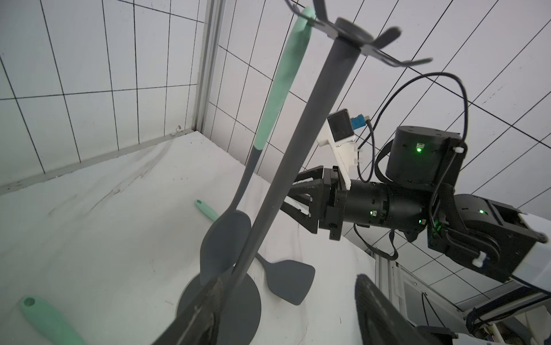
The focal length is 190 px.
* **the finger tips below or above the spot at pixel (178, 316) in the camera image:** above
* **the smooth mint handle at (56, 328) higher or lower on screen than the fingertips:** lower
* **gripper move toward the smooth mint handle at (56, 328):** 28.9cm left, then 18.4cm down, then 7.3cm forward
